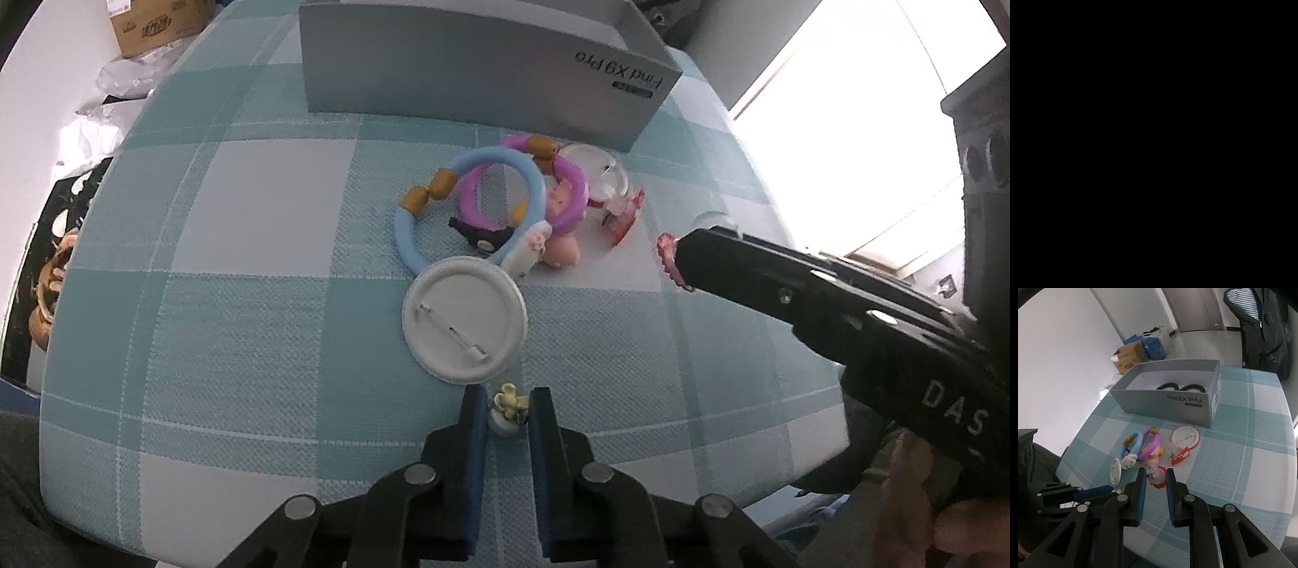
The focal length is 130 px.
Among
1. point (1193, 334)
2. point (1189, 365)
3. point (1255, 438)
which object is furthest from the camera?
point (1193, 334)

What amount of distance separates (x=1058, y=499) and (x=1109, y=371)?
1239mm

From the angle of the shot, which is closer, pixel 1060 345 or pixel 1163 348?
pixel 1060 345

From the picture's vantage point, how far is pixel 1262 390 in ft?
0.609

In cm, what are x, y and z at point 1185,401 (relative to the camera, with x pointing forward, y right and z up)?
(16.6, 3.5, 3.4)

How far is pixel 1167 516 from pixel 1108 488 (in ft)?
0.284

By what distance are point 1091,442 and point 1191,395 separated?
226 millimetres

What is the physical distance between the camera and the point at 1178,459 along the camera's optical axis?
162mm

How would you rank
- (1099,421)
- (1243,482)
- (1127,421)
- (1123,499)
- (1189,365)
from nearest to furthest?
(1123,499) → (1243,482) → (1189,365) → (1127,421) → (1099,421)

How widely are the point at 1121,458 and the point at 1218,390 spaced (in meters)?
0.194

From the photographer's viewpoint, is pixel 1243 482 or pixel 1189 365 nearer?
pixel 1243 482

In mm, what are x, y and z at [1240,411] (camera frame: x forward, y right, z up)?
(181, 130, 28)

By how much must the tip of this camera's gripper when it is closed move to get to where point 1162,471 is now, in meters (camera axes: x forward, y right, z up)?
(0.000, 0.005, 0.003)

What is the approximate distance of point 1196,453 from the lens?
0.168m

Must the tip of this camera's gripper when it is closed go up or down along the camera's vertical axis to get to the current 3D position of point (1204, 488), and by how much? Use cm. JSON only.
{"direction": "down", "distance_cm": 2.4}

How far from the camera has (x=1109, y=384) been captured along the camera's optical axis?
1162 mm

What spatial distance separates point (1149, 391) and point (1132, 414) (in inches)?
3.75

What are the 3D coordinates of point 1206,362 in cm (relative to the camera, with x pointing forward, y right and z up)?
(19.7, 8.2, 11.3)

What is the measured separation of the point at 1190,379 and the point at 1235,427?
0.425ft

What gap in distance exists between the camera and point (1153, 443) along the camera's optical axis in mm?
167

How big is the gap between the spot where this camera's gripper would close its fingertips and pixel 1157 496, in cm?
4.5

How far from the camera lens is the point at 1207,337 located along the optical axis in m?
1.526

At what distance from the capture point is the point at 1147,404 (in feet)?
0.699

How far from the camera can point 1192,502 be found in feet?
0.230

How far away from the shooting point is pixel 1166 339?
4.403ft

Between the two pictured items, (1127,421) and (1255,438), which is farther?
(1127,421)

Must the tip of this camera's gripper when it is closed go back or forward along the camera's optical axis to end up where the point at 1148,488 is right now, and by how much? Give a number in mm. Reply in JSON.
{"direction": "forward", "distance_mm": 34}
